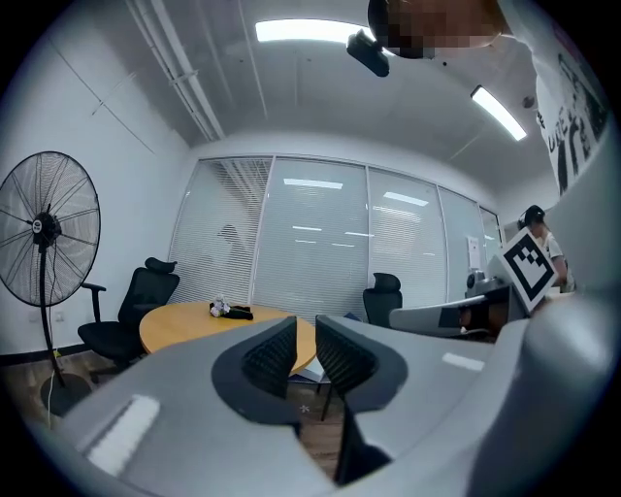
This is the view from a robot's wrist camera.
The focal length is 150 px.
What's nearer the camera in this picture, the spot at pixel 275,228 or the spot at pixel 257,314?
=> The spot at pixel 257,314
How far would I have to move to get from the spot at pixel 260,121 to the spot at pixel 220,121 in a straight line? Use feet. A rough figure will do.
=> 2 feet
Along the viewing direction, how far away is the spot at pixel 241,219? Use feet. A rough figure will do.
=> 5 feet
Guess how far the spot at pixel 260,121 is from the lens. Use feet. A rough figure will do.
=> 6 feet
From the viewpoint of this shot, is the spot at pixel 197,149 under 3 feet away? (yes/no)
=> No
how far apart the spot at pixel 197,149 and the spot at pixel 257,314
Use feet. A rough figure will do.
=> 8 feet
